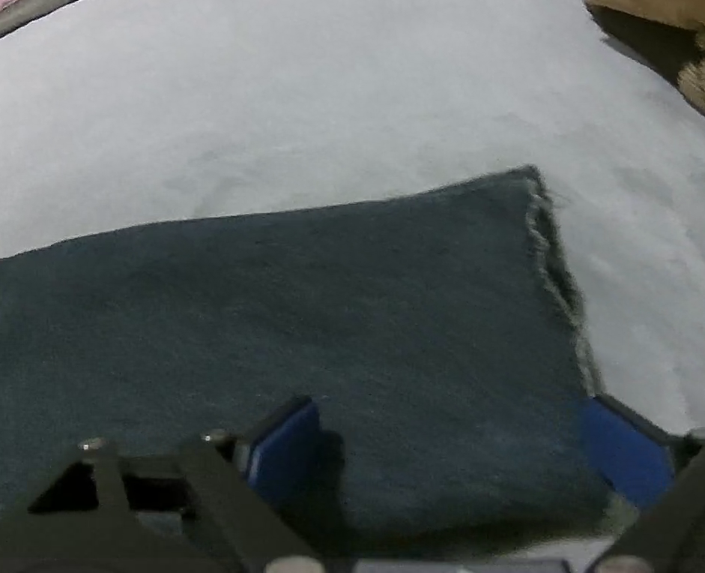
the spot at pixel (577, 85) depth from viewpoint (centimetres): 30.9
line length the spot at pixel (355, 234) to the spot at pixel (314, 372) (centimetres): 6.4
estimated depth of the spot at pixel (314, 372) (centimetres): 18.8
